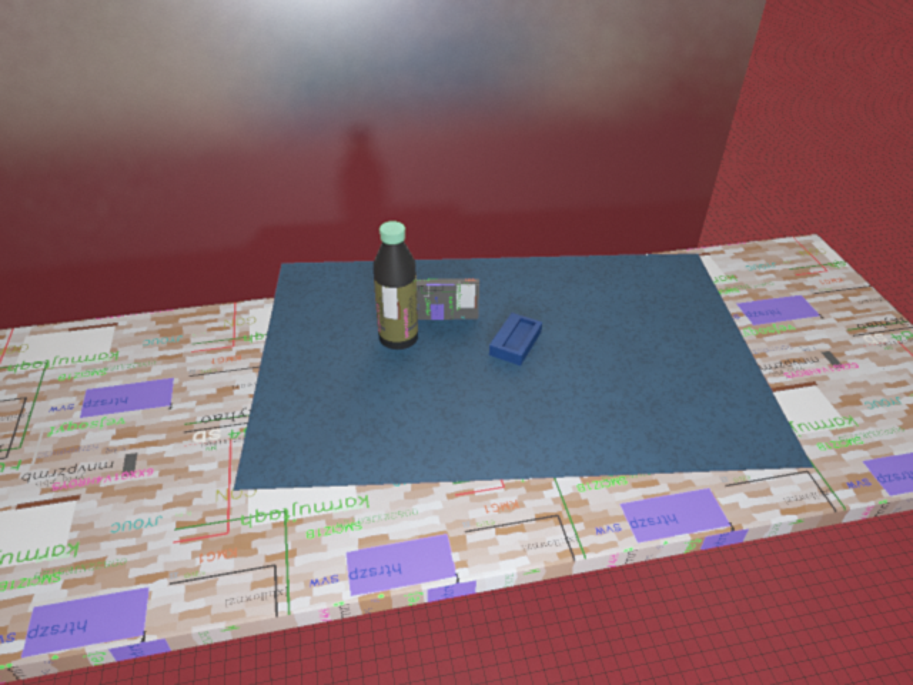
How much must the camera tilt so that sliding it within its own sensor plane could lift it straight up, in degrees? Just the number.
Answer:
42
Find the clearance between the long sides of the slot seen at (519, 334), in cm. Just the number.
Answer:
2.4
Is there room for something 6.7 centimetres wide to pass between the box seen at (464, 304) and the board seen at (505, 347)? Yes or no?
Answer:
no
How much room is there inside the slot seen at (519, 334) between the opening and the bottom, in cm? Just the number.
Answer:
0.7
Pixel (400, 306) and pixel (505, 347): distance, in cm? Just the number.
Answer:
15.2
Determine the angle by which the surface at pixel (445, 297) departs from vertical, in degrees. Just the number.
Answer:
0
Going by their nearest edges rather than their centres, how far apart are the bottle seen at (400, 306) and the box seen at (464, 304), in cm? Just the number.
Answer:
1.5
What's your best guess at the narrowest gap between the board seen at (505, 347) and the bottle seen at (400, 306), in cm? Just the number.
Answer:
10.3
